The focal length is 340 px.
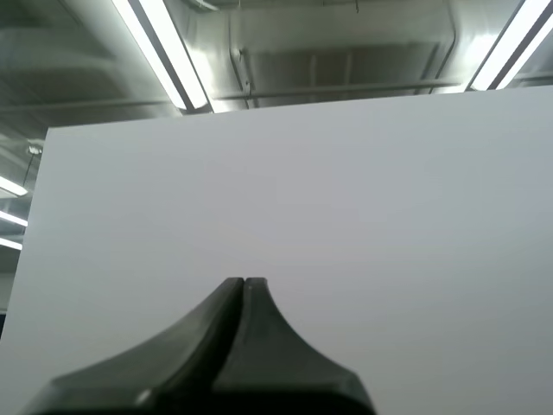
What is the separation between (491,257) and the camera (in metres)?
0.459

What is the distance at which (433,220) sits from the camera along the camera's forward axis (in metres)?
0.487

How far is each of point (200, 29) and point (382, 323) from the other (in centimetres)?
230.9

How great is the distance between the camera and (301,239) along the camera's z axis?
49.8cm

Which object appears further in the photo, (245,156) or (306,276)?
(245,156)

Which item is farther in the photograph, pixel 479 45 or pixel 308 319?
pixel 479 45

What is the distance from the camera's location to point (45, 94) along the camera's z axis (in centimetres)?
261.5

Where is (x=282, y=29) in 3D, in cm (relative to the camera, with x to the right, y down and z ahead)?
(0.2, -111.7, 210.8)

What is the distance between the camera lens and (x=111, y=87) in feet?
8.192

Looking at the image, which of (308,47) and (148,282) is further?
(308,47)

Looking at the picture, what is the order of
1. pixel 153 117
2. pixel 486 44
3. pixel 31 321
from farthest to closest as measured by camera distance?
pixel 153 117 > pixel 486 44 > pixel 31 321

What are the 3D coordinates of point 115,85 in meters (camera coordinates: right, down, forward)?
(-1.238, -0.900, 2.467)

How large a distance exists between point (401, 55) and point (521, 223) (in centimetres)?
189.5

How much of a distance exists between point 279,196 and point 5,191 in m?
4.841

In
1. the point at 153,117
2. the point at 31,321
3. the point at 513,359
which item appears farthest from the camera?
the point at 153,117

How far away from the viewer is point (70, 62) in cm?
229.0

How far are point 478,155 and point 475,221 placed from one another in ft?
0.369

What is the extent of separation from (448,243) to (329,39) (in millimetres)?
1895

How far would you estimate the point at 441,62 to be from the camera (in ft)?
6.817

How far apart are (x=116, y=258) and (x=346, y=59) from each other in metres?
2.018

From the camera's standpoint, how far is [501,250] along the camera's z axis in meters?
0.462

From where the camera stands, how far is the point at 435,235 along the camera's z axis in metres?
0.478

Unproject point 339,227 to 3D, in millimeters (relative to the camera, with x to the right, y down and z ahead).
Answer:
(83, 31, 498)
